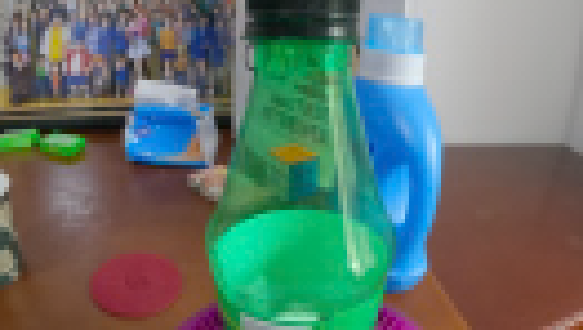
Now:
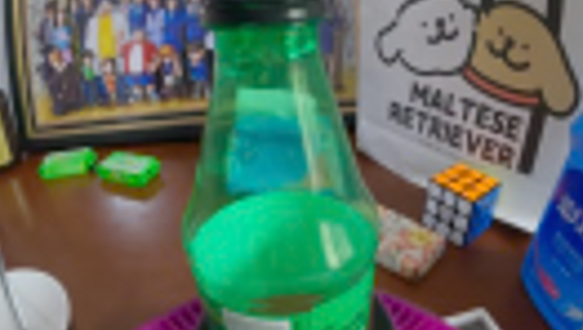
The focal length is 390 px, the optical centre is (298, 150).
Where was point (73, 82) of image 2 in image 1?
[28, 78]
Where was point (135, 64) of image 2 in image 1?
[75, 67]
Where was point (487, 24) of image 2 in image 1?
hidden
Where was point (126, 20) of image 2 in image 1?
[71, 32]
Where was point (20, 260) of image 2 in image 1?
out of view
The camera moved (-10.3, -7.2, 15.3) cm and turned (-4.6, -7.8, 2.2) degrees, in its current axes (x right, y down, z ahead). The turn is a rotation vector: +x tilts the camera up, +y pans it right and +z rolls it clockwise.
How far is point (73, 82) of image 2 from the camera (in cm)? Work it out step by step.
In image 1: (28, 78)
Lens distortion: too large to triangulate
Estimated depth ≈ 54.5 cm
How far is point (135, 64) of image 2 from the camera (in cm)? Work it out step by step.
In image 1: (75, 67)
Lens distortion: too large to triangulate
Estimated depth ≈ 54.8 cm
